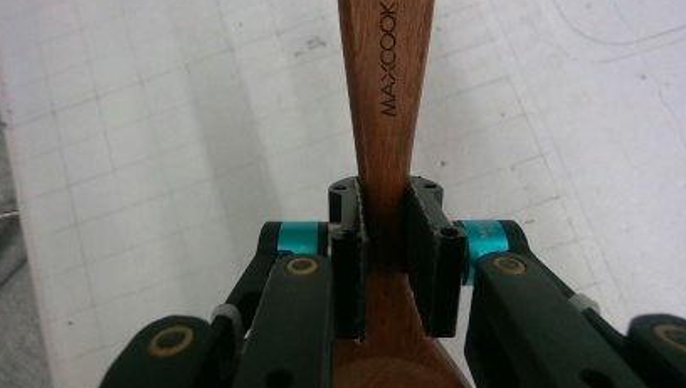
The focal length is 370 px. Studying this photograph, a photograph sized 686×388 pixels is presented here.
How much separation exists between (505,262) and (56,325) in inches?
7.66

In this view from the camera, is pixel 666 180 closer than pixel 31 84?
Yes

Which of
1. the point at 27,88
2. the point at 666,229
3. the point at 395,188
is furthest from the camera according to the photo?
the point at 27,88

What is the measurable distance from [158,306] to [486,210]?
0.151 meters

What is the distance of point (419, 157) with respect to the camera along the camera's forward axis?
0.162 metres

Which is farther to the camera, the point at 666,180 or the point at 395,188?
the point at 666,180

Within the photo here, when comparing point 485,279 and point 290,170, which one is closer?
point 485,279

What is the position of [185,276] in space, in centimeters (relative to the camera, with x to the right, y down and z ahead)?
(-7.1, 3.7, 16.4)

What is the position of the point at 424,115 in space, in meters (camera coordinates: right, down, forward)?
(0.037, -0.036, 0.164)

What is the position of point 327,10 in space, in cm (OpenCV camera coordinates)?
(-0.7, -8.7, 17.4)

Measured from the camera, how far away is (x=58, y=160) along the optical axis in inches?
6.97

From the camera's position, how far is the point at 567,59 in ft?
0.531

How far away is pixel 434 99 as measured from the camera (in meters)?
0.165

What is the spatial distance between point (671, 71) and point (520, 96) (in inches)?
2.54

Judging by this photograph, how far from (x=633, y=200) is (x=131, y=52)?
24.0 cm

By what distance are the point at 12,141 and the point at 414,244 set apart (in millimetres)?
207

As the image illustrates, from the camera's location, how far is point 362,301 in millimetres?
75

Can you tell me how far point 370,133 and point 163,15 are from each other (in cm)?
15.3

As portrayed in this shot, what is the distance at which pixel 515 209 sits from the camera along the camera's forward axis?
156 millimetres

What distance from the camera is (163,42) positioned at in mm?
179

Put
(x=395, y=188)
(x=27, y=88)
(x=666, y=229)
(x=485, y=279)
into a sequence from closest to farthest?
1. (x=485, y=279)
2. (x=395, y=188)
3. (x=666, y=229)
4. (x=27, y=88)

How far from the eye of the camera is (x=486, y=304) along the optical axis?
0.065 metres

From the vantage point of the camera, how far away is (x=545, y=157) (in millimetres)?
158
